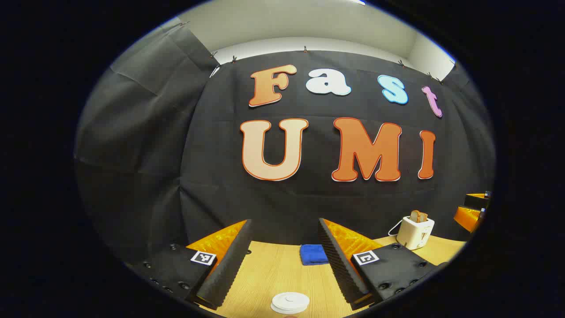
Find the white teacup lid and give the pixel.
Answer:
(290, 302)

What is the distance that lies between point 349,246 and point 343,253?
0.012m

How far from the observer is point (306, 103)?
23.98 inches

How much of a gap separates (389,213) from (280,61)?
114.8 centimetres

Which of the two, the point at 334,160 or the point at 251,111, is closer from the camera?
the point at 334,160

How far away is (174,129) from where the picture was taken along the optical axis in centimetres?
54.5

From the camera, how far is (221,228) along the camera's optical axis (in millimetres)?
612

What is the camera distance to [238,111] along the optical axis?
2.204 feet

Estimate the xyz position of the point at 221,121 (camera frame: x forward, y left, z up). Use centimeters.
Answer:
(66.5, 31.9, 24.4)

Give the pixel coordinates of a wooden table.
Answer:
[273, 270]

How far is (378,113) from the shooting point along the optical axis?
1.801 feet

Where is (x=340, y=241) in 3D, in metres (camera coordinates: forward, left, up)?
(0.090, -0.047, -0.073)

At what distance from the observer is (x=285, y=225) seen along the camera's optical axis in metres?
0.593

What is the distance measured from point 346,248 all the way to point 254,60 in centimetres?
107.5

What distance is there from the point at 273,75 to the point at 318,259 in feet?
3.410

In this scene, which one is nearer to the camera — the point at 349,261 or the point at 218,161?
the point at 349,261

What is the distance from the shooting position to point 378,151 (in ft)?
1.706

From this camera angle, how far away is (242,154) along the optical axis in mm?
633
